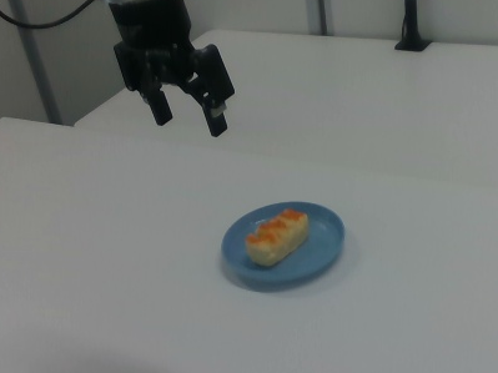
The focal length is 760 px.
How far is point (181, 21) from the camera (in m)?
0.790
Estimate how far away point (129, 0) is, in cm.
76.4
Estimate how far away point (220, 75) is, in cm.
80.0
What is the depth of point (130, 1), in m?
0.765
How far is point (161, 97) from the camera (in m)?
0.892
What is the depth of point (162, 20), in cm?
77.3
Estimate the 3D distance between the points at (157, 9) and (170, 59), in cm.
6.1
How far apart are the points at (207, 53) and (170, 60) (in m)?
0.050
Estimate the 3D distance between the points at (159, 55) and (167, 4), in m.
0.066
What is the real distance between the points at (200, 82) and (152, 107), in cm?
9.4
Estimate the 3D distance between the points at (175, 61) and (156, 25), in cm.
4.8
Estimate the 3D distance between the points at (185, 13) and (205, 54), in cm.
5.3
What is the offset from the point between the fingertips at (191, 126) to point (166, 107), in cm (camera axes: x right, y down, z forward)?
-3.3, -2.4, 2.2
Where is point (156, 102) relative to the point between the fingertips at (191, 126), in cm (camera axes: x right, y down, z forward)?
-4.2, -2.9, 0.8
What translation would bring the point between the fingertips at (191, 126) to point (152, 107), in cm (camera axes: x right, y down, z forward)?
-4.6, -2.2, 0.6
